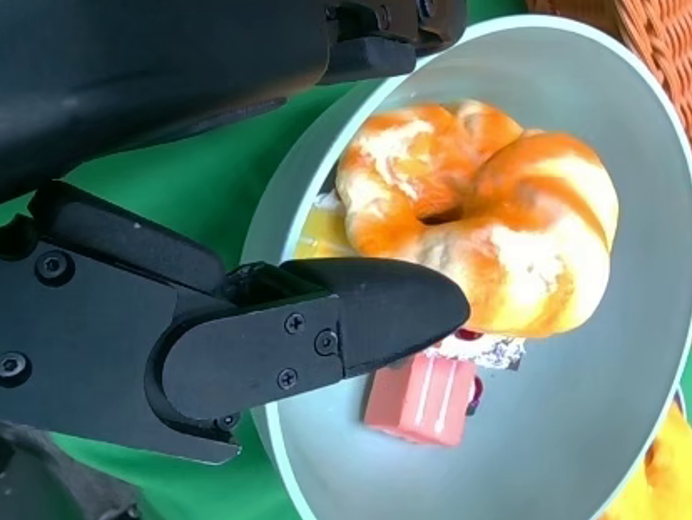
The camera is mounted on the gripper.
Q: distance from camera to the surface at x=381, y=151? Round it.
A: About 8 in
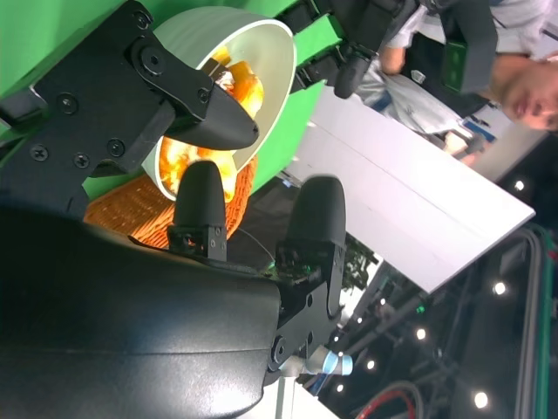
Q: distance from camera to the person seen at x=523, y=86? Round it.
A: About 27 in
